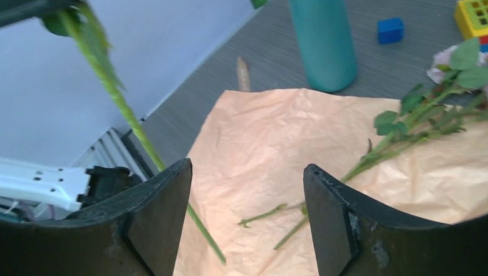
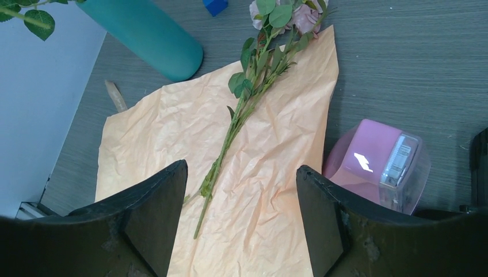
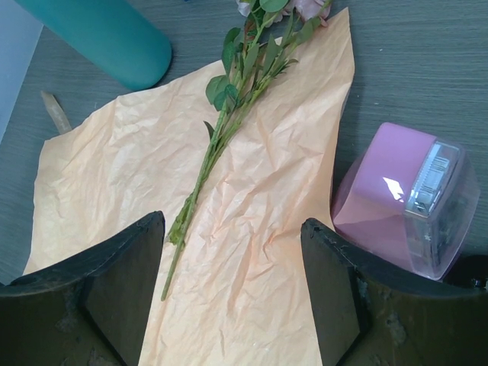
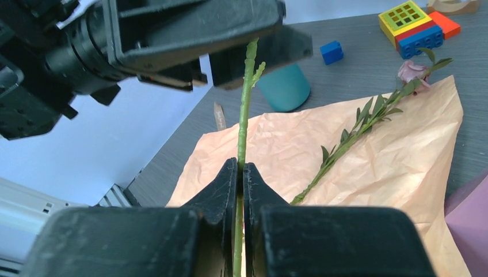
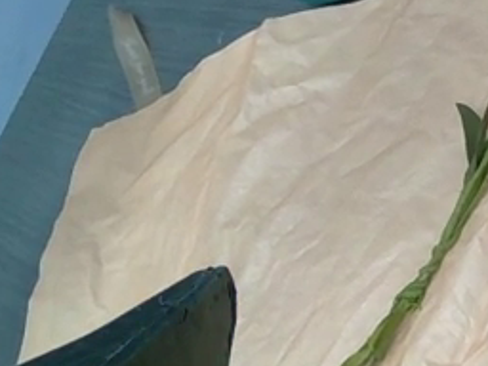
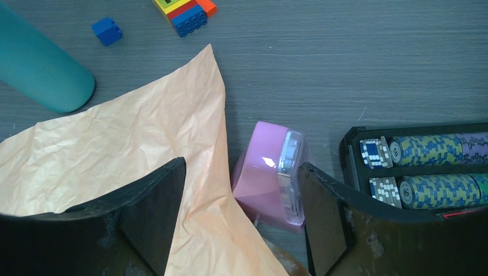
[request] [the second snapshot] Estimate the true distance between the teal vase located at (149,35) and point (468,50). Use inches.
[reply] Going straight from the teal vase located at (149,35) to point (468,50) covers 18.0 in.
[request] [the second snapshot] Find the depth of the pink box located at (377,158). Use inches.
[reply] From the lens, the pink box located at (377,158) is about 6.0 in away.
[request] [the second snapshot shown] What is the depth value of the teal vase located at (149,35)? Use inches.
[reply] The scene depth at the teal vase located at (149,35) is 16.1 in.
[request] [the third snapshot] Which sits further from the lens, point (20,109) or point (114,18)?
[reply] Comparing how far point (114,18) and point (20,109) are from the camera, the farther is point (20,109).
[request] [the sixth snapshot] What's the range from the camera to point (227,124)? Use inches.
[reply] The depth of point (227,124) is 16.2 in.
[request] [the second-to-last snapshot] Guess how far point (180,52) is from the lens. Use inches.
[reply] Point (180,52) appears at a camera distance of 24.9 in.
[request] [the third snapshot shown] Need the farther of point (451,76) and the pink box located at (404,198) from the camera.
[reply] Of the two, point (451,76) and the pink box located at (404,198), the farther is point (451,76).
